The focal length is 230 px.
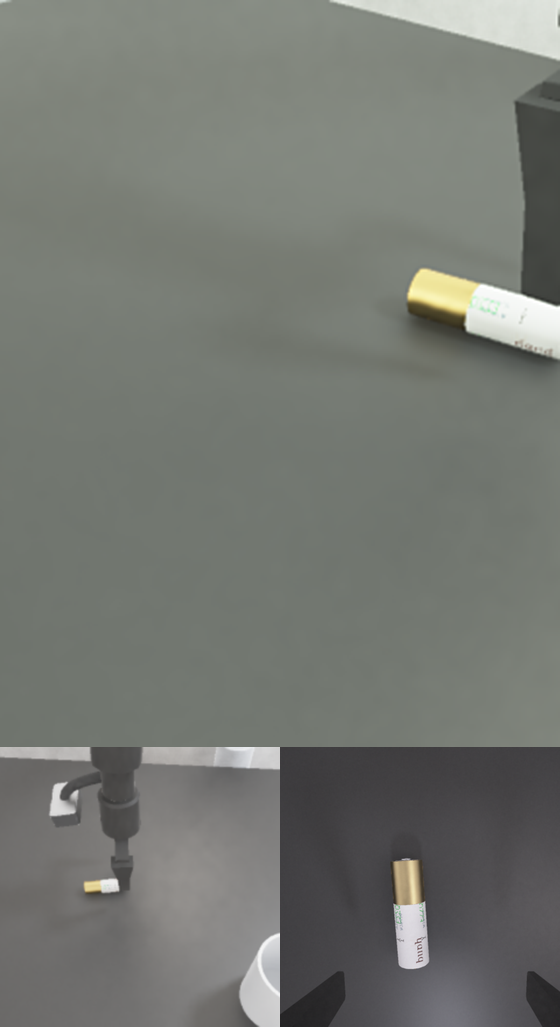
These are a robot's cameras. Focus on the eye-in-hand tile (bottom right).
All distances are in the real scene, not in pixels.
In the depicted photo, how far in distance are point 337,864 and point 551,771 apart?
0.161 meters

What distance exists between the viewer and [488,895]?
162 millimetres

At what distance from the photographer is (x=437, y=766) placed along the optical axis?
154 millimetres

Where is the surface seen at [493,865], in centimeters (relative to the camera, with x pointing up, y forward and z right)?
(1.5, 16.0, 5.2)

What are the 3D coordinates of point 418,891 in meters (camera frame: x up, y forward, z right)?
(-0.003, 0.146, -0.001)

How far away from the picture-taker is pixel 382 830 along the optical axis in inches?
6.32

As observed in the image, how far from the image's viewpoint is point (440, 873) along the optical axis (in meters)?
0.162

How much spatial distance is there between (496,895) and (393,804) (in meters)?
0.096

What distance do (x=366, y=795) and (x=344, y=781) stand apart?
17 mm

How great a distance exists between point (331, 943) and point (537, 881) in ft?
0.510

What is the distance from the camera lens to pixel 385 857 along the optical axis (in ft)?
0.533

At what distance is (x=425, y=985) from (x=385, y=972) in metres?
0.031

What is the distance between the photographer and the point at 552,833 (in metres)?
0.155

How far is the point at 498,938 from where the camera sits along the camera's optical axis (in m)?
0.165

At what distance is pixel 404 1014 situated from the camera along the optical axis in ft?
0.575

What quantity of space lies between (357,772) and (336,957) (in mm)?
130

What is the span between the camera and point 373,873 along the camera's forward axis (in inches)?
6.47

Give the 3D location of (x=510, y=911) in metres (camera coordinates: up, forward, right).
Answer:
(-0.018, 0.163, 0.066)
